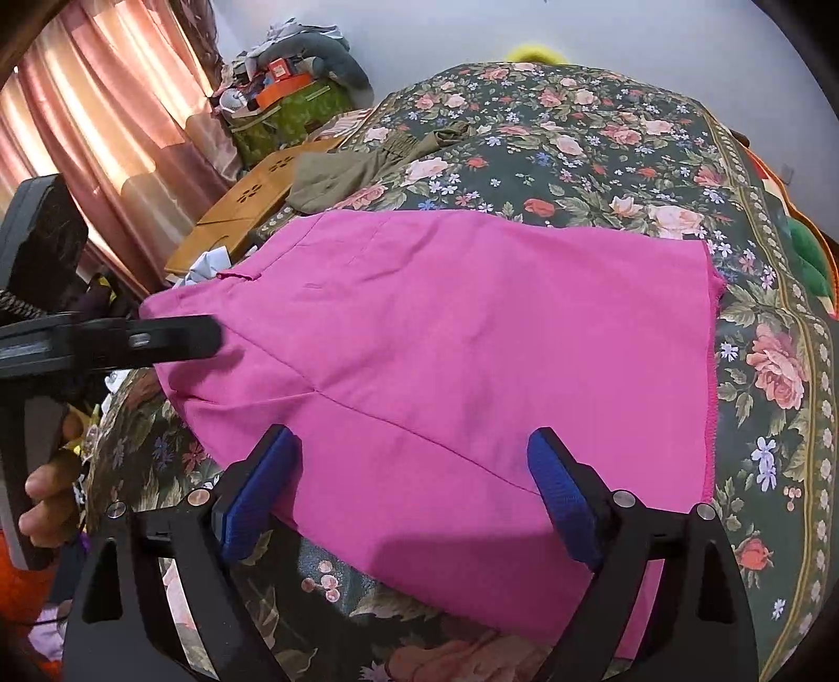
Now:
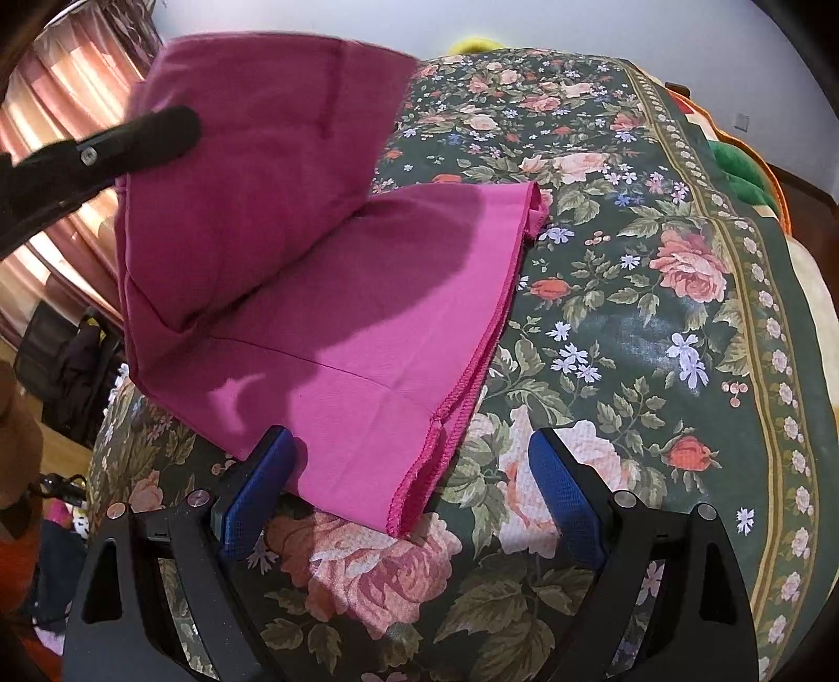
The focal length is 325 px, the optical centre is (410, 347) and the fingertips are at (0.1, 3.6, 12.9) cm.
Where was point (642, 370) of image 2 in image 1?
[731, 472]
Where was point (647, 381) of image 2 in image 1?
[733, 483]
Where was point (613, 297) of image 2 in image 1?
[716, 390]
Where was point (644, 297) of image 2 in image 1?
[741, 396]
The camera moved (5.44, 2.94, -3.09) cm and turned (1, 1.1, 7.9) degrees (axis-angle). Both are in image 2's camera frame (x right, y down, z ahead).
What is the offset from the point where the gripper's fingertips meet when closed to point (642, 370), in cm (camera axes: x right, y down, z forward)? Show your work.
Match in image 1: (731, 472)
Lens distortion: too large to triangulate
Estimated depth ≈ 12.0 cm
Right of the camera ≈ 10.5 cm
Down from the camera ≈ 1.0 cm
Offset = (right, down, depth) - fingertips = (10.5, 1.0, 12.0) - (0.1, 3.6, 12.9) = (10.4, -2.6, -0.9) cm
Between the fingers? no
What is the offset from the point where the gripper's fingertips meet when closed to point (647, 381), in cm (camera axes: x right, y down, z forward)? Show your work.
Match in image 1: (733, 483)
Lens distortion: too large to triangulate
Estimated depth ≈ 11.6 cm
Right of the camera ≈ 10.5 cm
Down from the camera ≈ 1.5 cm
Offset = (right, down, depth) - fingertips = (10.5, 1.5, 11.6) - (0.1, 3.6, 12.9) = (10.4, -2.1, -1.3) cm
Between the fingers? no
